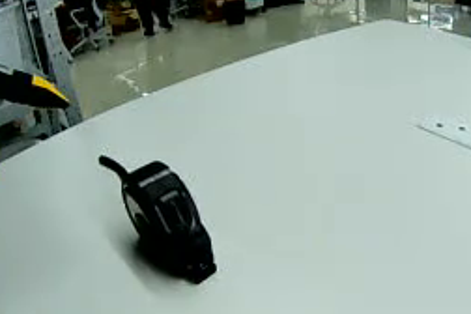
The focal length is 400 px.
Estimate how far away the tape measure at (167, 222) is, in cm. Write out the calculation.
Actual size ≈ 10.9 cm
Edge pixels: (140, 168), (196, 280)
Size in pixels = √((196 - 140)² + (280 - 168)²) = 125 px
Distance from the camera = focal length · actual size / size in pixels = 400 · 10.9 / 125 = 34.9 cm
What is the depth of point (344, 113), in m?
0.58
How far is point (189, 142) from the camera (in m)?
0.55
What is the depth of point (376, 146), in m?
0.49
